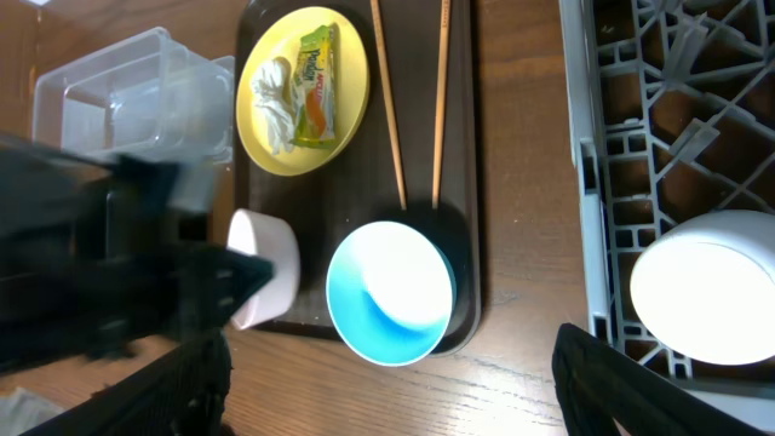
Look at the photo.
Relative to the end effector, the small white cup at column 262, row 237 falls on the left.
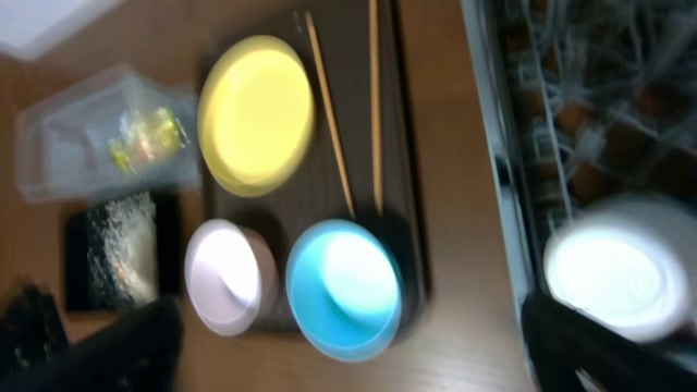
Relative to the end effector, the small white cup at column 231, row 273 falls on the left.
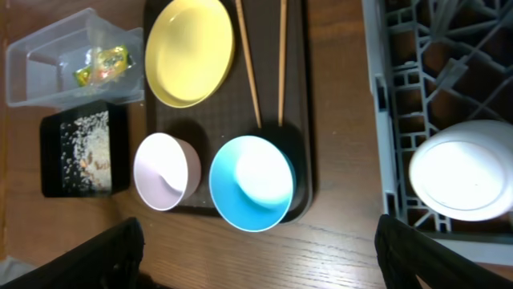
Relative to the end effector, the small white cup at column 166, row 163 falls on the left.
